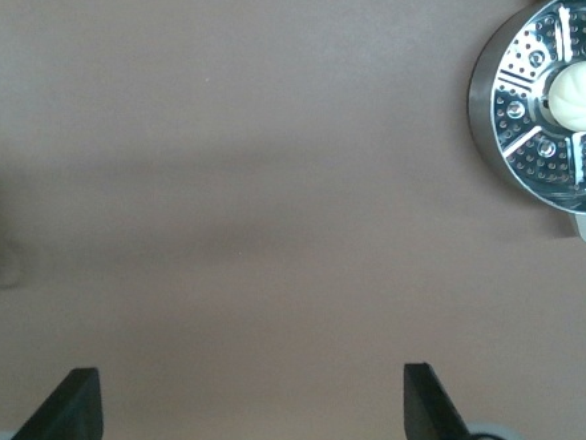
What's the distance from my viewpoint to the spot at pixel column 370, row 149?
60.8 cm.
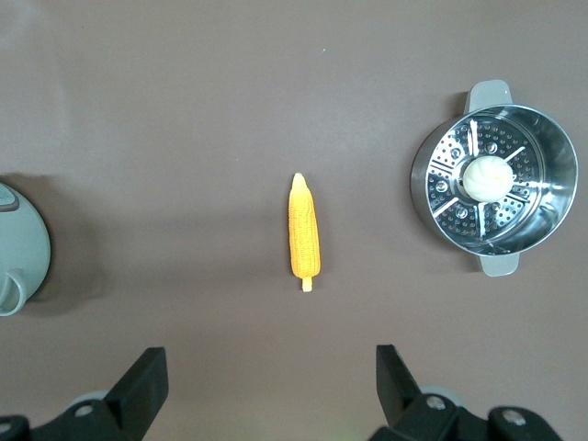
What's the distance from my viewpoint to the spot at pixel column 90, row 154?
62.2 cm.
